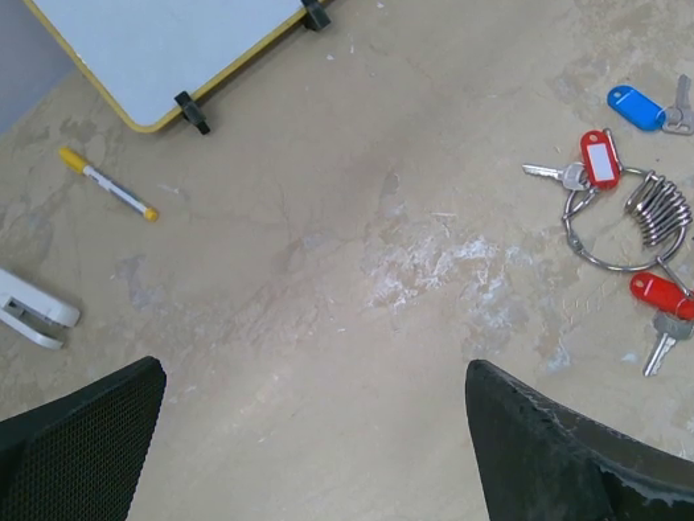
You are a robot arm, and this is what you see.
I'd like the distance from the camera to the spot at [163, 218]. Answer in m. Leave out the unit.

0.476

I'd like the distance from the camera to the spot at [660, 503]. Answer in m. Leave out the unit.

0.059

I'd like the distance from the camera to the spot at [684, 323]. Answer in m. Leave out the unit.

0.353

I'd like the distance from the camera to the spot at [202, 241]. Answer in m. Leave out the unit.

0.459

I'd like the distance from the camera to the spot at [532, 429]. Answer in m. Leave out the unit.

0.098

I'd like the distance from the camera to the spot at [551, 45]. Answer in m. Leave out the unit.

0.449

